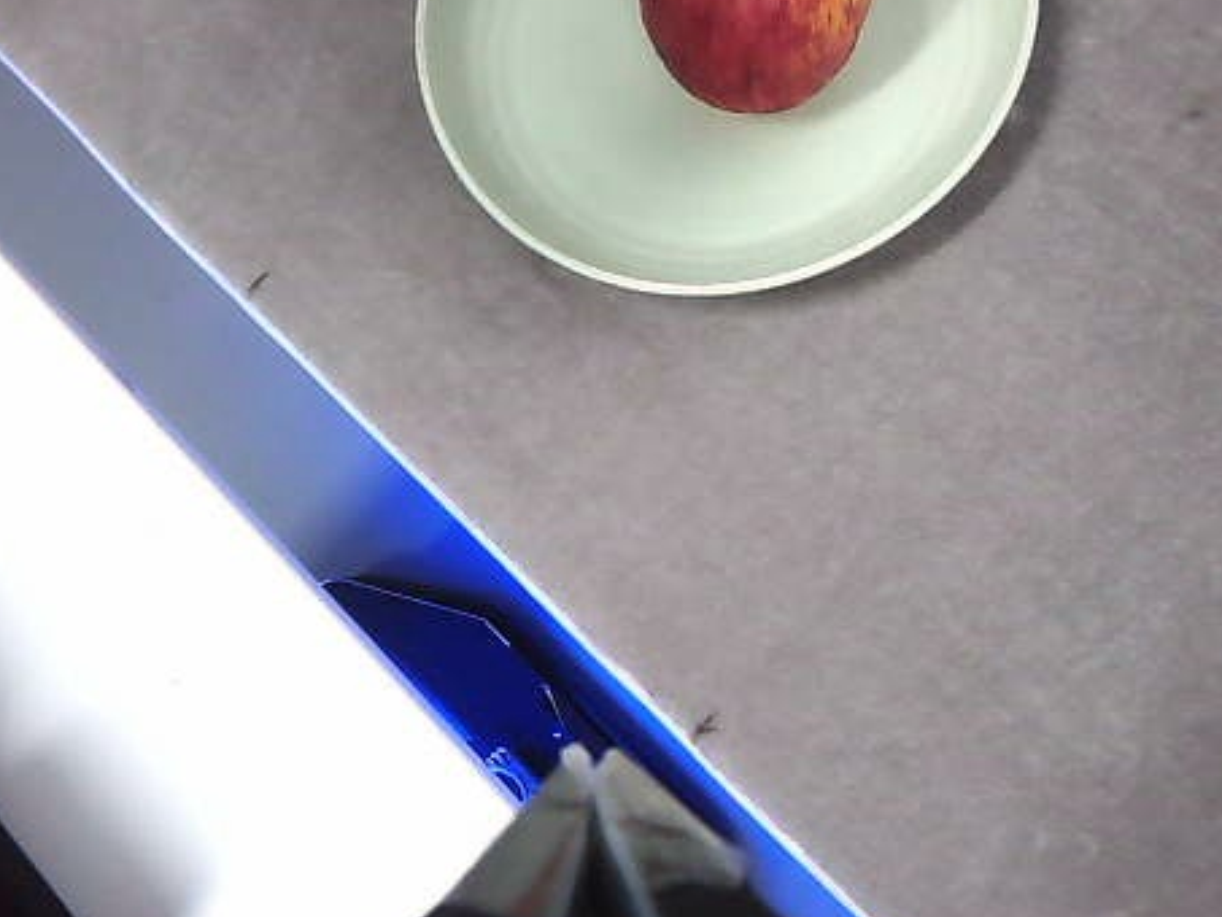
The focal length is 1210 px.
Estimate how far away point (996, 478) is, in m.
0.379
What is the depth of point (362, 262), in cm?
42.5
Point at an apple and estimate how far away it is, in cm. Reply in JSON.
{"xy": [756, 4], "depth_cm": 34.8}
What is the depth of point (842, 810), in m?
0.368
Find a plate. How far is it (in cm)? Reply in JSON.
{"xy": [575, 141], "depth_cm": 42.1}
